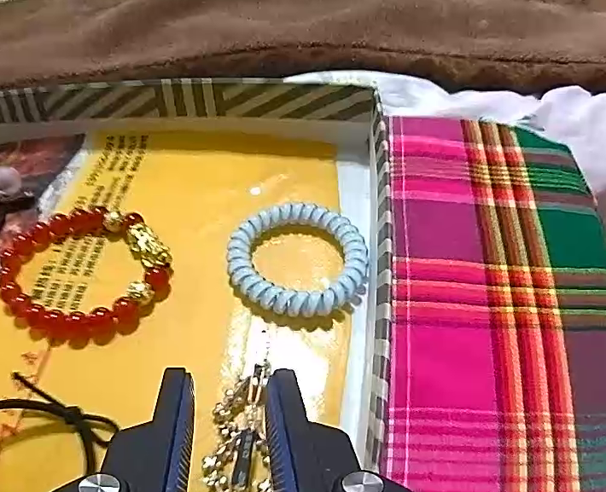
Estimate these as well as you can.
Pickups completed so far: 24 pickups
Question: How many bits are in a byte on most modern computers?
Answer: Eight bits

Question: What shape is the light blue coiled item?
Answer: A round ring

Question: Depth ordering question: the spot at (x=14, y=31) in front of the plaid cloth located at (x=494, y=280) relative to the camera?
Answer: Nope.

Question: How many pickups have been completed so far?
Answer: 24 pickups

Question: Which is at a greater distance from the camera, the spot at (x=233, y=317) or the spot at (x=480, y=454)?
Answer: The spot at (x=233, y=317).

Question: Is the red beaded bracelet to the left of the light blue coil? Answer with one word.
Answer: Yes

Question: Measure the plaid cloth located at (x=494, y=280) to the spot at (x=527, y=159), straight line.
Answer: About 83mm.

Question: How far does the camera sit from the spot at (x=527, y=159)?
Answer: About 251mm.

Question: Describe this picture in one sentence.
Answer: A dark two-jawed gripper reaches into a shallow box holding bracelets and other small accessories, with a colorful plaid cloth to the right and brown fabric behind.

